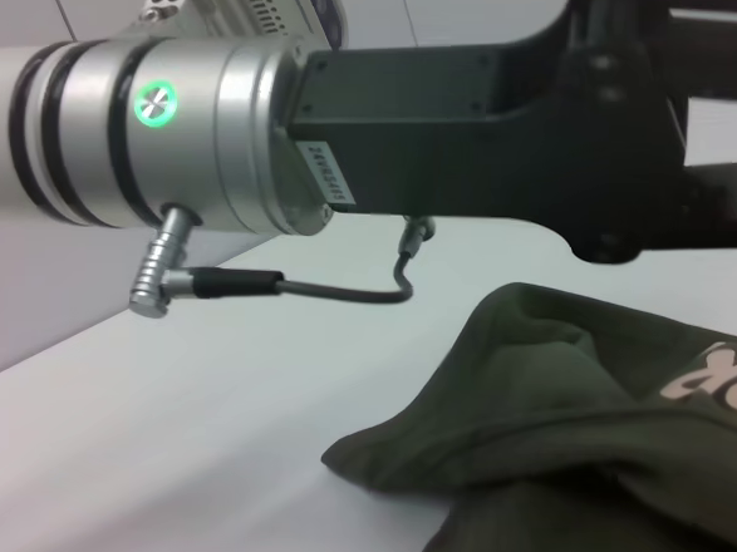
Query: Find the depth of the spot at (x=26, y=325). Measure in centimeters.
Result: 74.9 cm
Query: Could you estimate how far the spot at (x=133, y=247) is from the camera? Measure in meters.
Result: 0.794 m
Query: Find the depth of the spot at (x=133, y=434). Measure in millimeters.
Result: 531 mm
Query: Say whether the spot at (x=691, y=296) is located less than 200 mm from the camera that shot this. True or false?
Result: False
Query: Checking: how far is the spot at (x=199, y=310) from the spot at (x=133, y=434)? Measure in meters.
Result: 0.207 m
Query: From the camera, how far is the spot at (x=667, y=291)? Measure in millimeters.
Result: 467 mm
